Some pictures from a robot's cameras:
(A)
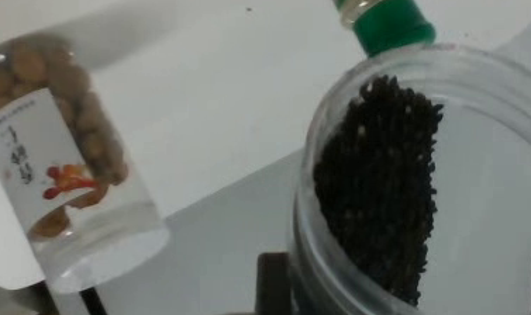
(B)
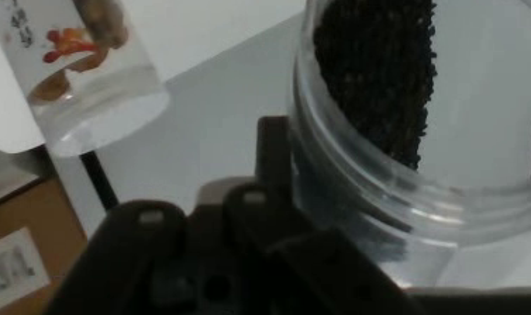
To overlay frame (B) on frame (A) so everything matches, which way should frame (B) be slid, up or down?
Down.
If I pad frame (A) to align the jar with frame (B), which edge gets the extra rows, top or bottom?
Bottom.
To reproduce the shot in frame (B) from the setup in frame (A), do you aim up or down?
Down.
